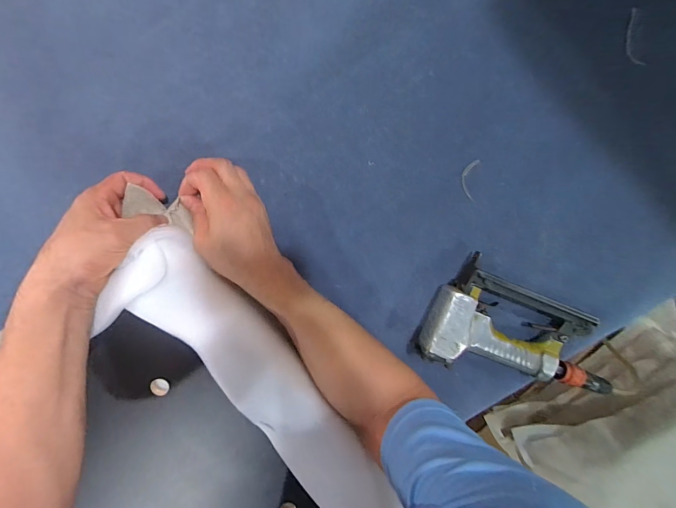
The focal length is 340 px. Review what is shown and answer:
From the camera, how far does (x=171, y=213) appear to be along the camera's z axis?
1.275 ft

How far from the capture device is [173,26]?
38.9 cm

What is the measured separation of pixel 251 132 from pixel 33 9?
0.887 ft

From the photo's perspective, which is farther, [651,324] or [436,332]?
[651,324]

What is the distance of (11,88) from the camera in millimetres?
392

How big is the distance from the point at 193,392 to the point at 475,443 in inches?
11.80

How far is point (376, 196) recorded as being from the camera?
419 millimetres

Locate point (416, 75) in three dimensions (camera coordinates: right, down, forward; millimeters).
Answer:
(91, -207, 399)

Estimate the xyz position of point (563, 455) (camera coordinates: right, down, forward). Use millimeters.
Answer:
(542, 485, 826)

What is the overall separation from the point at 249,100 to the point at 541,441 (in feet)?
3.30

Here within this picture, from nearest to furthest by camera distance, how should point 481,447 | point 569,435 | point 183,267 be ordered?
point 481,447 → point 183,267 → point 569,435

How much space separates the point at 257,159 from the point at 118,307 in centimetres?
21.9

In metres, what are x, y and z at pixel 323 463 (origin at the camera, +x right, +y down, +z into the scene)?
(-0.016, 0.241, 0.396)

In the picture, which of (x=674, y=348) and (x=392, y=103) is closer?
(x=392, y=103)

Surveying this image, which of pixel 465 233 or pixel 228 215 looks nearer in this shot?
pixel 228 215

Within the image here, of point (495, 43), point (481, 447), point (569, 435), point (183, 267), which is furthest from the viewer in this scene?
point (569, 435)

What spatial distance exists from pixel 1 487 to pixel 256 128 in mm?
390

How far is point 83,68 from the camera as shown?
0.39m

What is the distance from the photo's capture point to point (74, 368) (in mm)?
323

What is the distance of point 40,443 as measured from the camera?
0.28 meters

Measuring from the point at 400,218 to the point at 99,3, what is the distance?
1.374 ft

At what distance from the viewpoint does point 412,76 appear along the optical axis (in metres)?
0.40

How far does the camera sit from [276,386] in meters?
0.38
